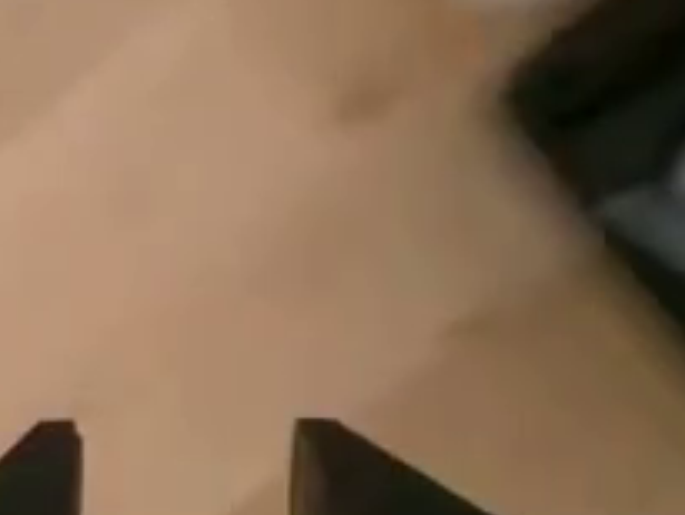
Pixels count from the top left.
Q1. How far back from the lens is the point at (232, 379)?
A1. Approximately 22 cm.

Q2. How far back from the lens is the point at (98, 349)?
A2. Approximately 22 cm.

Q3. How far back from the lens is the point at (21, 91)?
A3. Approximately 22 cm.

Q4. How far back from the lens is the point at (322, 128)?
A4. Approximately 23 cm.

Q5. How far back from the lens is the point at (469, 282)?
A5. Approximately 23 cm.

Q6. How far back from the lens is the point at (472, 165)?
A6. Approximately 23 cm.

